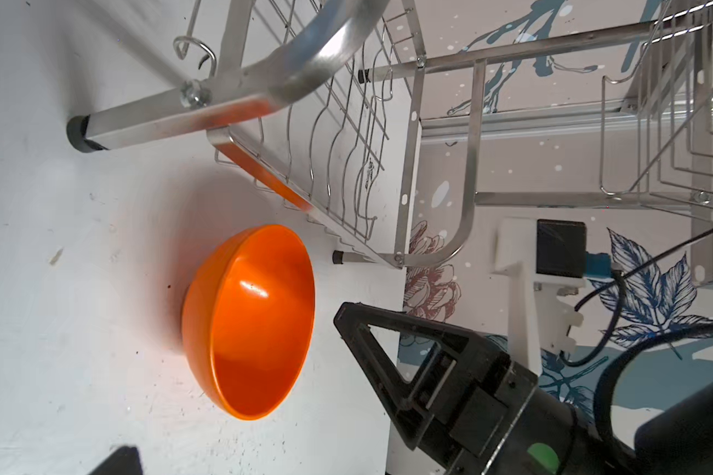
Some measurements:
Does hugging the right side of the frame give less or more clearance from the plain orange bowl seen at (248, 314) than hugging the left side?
more
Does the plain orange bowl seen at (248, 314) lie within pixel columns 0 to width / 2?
yes
